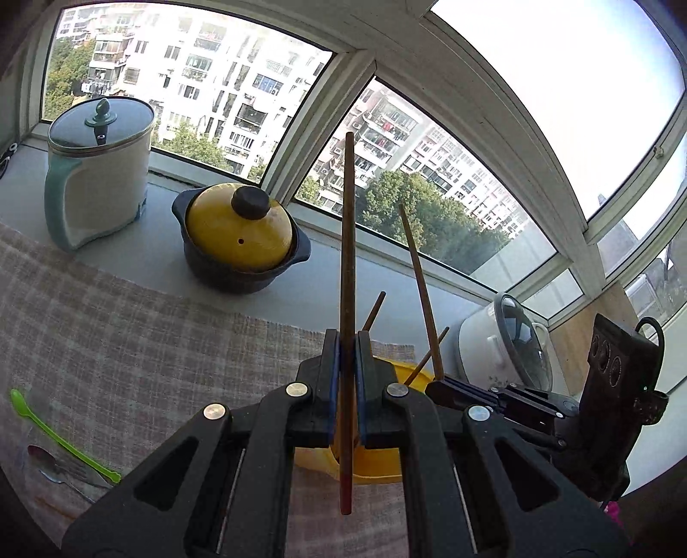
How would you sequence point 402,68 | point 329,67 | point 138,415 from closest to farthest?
point 138,415, point 402,68, point 329,67

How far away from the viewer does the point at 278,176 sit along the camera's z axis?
42.5 centimetres

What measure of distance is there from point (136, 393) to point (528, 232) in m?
0.911

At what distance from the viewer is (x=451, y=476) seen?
0.043 m

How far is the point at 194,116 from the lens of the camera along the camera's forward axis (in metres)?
0.344

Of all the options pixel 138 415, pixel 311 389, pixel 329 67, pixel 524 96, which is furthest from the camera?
pixel 524 96

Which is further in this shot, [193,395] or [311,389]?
[193,395]

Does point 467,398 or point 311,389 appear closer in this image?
point 311,389

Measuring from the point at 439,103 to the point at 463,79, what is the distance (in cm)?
5.8

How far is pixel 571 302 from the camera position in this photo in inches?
42.94

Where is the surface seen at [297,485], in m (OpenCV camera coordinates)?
(-0.054, 0.247, 0.227)

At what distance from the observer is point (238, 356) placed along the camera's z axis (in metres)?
0.295

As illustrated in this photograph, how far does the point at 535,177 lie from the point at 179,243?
2.144 feet

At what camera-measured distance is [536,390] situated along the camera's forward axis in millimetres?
167

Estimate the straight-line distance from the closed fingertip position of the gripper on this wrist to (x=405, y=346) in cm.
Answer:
36.4

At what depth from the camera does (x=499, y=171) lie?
0.438 meters

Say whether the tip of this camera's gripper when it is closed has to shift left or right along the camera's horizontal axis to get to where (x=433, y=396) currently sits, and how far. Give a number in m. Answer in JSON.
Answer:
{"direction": "right", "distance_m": 0.062}

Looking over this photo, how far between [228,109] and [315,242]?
11.83 inches

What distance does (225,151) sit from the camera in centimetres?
40.9

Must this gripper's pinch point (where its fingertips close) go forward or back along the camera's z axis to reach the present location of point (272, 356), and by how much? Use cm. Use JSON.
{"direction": "forward", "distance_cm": 19.1}

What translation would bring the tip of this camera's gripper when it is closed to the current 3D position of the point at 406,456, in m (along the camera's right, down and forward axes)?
(0.017, 0.015, -0.074)

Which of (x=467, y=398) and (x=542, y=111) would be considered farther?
(x=542, y=111)

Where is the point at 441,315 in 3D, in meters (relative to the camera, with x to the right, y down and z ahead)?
(0.232, 0.106, 0.600)

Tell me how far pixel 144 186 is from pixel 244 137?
0.626ft

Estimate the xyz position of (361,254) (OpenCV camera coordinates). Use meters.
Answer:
(0.035, -0.036, 0.565)

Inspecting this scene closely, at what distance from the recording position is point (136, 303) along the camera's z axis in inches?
9.77

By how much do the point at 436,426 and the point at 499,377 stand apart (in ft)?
1.533
